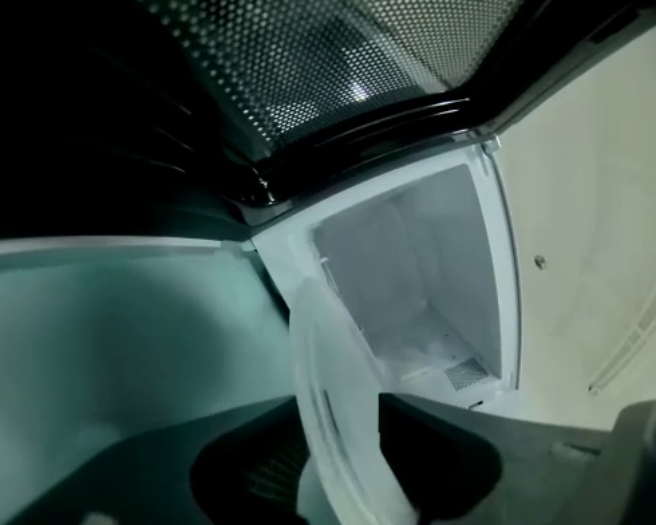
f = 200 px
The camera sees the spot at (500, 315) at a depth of 17.4 centimeters.
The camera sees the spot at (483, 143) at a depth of 14.1 centimeters.
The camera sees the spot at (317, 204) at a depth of 16.8 centimeters.
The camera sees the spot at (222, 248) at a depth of 14.8 centimeters.
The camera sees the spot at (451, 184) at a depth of 18.9 centimeters.
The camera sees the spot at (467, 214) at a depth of 18.3 centimeters.
